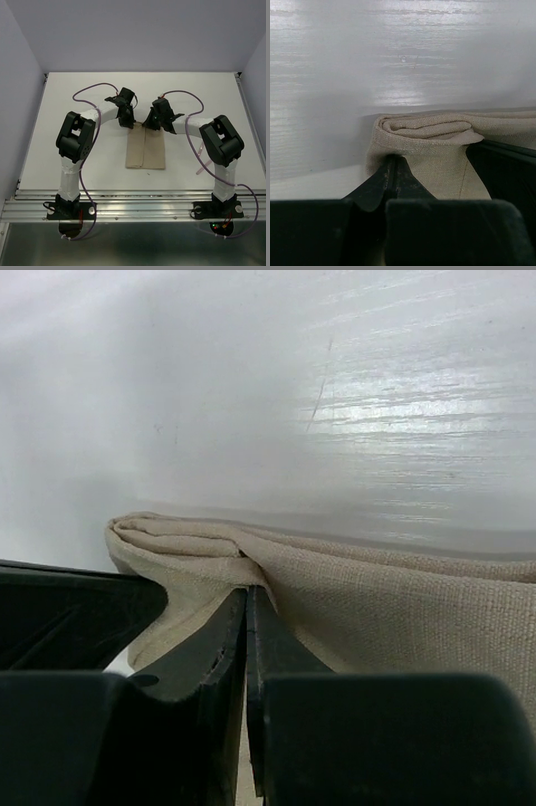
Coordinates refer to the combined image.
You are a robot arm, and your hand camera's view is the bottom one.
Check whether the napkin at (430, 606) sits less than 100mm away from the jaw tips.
Yes.
